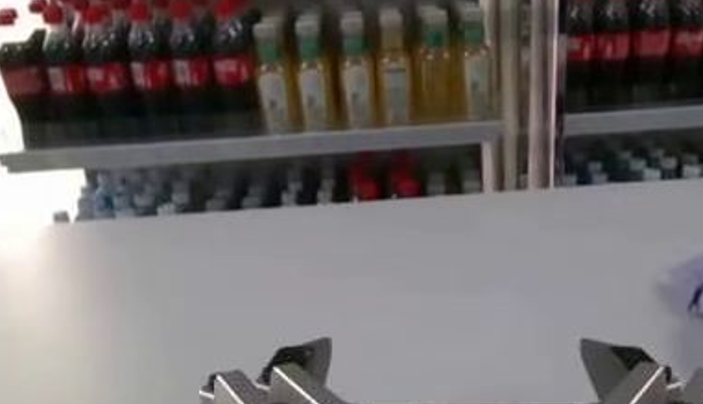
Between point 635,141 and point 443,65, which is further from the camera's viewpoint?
point 635,141

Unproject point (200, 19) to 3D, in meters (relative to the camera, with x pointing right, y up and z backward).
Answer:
(-0.258, 0.316, -1.087)

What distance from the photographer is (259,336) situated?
1.339ft

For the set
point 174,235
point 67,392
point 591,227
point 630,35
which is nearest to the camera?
point 67,392

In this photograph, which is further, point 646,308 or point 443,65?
point 443,65

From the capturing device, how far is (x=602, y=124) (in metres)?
1.08

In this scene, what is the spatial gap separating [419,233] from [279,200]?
0.76m

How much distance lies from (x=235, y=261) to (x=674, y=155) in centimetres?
114.1

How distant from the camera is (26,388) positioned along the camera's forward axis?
384 millimetres

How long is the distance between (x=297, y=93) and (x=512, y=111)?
390mm

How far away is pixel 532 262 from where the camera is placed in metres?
0.46

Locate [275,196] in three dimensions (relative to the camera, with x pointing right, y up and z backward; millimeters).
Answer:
(-150, 11, -1273)

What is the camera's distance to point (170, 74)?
110.0cm

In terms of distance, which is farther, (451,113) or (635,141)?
(635,141)

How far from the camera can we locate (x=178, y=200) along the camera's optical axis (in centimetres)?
123.2

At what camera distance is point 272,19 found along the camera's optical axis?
111.3 cm

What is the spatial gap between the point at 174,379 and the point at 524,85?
0.79 metres

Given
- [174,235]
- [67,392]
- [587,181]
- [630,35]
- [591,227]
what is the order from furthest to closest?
[587,181]
[630,35]
[174,235]
[591,227]
[67,392]

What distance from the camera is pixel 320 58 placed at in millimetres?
1087

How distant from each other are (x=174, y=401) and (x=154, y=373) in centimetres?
3.3

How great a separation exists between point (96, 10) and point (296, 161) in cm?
48.6

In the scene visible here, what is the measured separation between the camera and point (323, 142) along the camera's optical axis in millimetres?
1106

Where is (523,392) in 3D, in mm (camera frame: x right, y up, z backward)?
(96, -106, -332)
